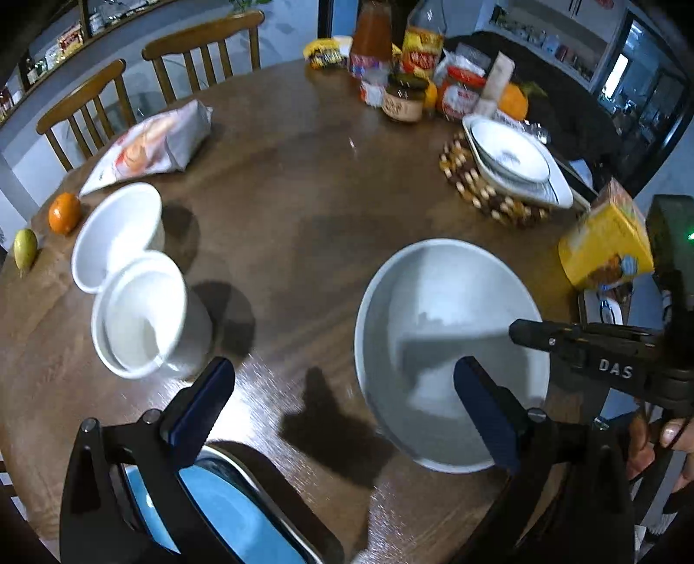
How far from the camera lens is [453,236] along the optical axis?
245 millimetres

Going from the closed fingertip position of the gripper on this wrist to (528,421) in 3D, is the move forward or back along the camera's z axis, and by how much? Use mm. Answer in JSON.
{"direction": "back", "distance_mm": 69}

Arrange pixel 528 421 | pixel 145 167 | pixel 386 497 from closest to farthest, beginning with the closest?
1. pixel 528 421
2. pixel 386 497
3. pixel 145 167

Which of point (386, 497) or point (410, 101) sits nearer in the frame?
point (386, 497)

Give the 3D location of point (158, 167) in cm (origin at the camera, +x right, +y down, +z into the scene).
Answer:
(-22.1, -13.5, 22.9)

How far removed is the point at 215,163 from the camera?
0.885 feet

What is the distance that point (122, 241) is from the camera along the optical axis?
203 millimetres

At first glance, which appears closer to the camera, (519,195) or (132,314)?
(132,314)

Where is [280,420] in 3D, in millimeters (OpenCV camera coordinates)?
(-47, 95, 164)

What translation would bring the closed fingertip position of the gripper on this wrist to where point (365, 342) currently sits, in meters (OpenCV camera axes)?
(0.009, -0.002, 0.014)

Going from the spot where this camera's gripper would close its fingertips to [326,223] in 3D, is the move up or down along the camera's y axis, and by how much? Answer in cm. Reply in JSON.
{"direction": "up", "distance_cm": 9.0}

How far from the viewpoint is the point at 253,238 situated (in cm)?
22.6

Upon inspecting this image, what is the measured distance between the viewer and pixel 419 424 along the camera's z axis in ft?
0.494

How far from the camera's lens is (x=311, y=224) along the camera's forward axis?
0.777 ft

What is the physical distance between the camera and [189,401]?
2.93 inches

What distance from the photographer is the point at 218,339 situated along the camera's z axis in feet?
0.605

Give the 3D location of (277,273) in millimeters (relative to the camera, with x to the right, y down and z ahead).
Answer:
(-58, -8, 213)

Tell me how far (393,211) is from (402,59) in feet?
1.036

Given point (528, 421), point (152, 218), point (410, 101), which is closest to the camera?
point (528, 421)

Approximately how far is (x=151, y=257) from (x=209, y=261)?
0.071 meters

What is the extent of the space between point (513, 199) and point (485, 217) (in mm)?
40

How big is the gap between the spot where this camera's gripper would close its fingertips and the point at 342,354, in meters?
0.061

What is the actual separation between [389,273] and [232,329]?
0.411 ft

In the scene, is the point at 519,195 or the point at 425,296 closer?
the point at 425,296

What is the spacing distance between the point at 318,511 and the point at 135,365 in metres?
0.163

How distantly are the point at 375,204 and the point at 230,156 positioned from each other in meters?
0.190

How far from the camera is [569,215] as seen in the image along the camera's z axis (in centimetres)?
29.2
